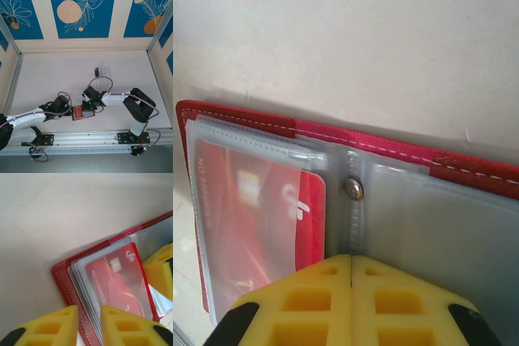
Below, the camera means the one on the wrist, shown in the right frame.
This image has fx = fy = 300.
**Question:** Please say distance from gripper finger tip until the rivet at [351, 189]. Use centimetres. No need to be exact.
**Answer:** 3

